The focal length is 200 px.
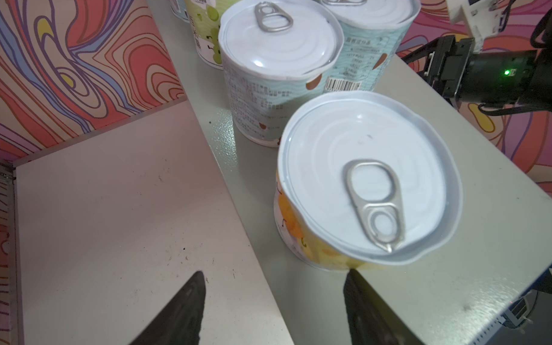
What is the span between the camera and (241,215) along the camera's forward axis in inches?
5.38

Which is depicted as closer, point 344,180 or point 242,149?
point 344,180

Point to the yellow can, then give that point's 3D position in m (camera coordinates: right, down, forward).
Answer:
[370, 179], at (0.039, 0.003, 0.084)

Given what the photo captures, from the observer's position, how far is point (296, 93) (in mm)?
116

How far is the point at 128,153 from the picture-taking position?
54.1cm

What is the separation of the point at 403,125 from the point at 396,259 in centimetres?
5.9

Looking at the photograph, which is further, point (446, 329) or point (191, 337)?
point (446, 329)

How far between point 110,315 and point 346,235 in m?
0.534

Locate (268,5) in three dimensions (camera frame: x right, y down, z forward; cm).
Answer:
(-0.5, -10.5, 13.4)

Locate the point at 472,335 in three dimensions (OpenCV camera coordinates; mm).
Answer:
(110, 85, 116)

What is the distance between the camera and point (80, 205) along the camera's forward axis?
47.9cm

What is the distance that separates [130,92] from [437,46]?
0.686m

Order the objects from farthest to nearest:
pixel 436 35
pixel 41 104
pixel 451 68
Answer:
pixel 436 35
pixel 41 104
pixel 451 68

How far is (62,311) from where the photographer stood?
396 mm

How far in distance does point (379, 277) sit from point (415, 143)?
8.0 centimetres

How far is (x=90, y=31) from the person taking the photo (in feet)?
1.400

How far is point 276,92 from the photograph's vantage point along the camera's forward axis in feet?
0.373

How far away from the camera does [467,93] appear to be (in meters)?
0.265
